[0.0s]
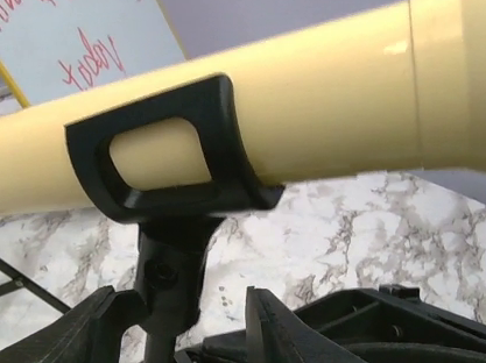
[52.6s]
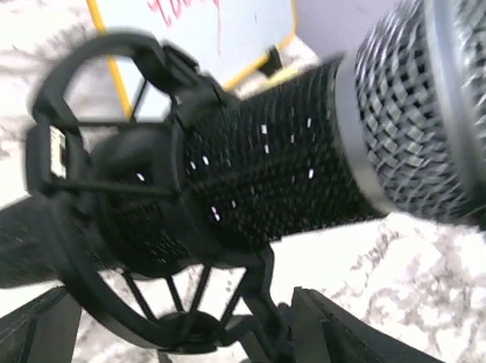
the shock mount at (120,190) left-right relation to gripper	left
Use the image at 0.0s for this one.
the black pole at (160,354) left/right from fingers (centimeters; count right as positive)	-1
